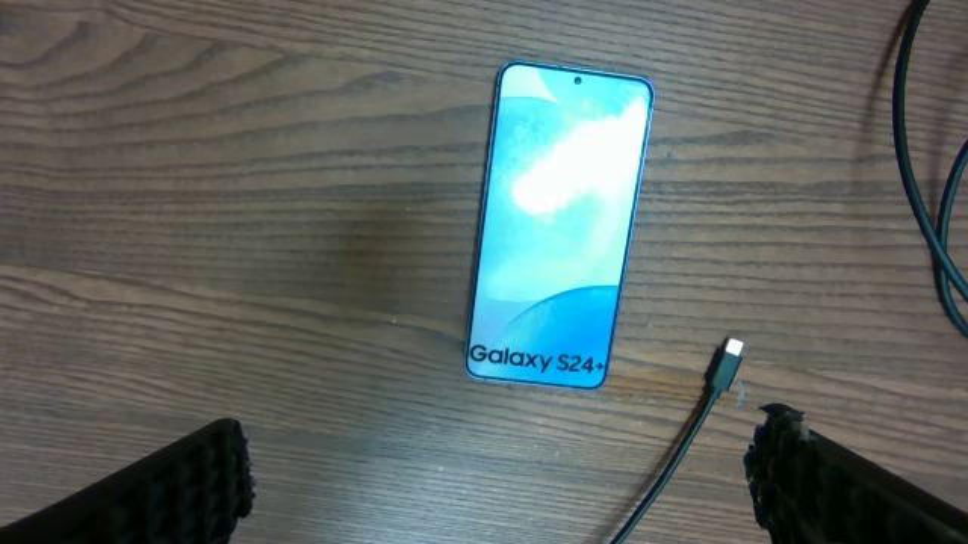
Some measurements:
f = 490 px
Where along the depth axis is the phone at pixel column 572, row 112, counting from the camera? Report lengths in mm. 234 mm
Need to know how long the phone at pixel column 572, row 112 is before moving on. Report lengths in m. 0.157 m
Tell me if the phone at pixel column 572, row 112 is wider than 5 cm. yes
